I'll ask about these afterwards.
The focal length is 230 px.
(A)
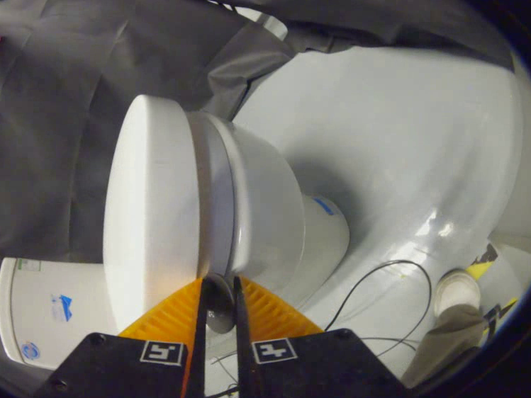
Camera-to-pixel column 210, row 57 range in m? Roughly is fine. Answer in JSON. {"estimate_m": 0.71}
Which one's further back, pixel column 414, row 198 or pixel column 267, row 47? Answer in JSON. {"estimate": "pixel column 267, row 47"}
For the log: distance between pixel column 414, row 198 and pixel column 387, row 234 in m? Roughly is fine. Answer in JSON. {"estimate_m": 0.11}
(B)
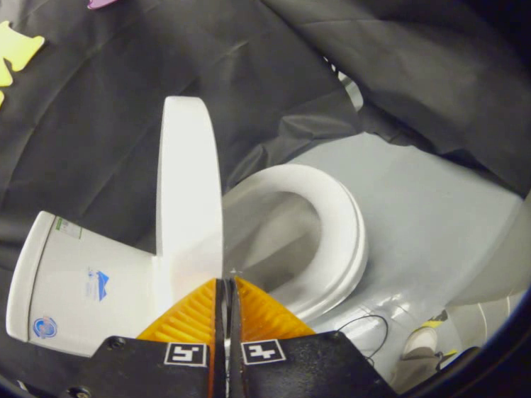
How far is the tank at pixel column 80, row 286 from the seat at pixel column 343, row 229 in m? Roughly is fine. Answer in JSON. {"estimate_m": 0.49}
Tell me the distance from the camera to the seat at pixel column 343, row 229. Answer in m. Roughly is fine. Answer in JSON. {"estimate_m": 0.33}
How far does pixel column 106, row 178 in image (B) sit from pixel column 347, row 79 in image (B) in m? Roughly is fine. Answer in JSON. {"estimate_m": 1.45}
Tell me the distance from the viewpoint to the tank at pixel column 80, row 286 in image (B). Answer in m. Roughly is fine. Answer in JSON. {"estimate_m": 0.30}
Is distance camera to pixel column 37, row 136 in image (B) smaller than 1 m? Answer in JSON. {"estimate": true}
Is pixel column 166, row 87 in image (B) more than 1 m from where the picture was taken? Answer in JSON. {"estimate": false}
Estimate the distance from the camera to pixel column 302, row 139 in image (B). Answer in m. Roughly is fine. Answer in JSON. {"estimate_m": 1.06}
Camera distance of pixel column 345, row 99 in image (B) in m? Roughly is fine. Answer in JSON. {"estimate_m": 0.93}
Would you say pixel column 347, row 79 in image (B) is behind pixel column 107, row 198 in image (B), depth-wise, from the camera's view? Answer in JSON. {"estimate": true}
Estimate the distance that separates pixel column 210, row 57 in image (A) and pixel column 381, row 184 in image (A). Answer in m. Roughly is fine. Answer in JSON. {"estimate_m": 0.80}
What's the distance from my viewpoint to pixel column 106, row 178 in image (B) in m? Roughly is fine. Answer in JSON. {"estimate_m": 0.78}
